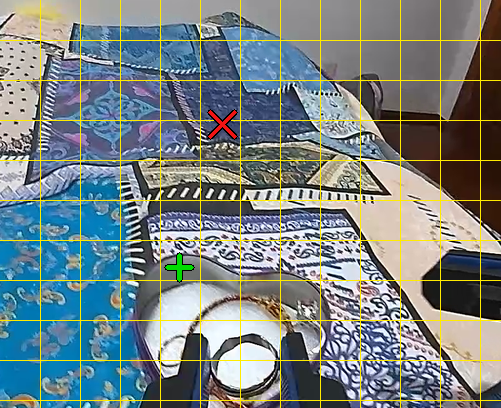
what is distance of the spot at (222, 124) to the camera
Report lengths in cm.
57.1cm, roughly.
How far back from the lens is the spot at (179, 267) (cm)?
The depth is 21.8cm.
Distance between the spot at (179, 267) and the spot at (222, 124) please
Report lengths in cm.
Around 38.3cm, point to point.
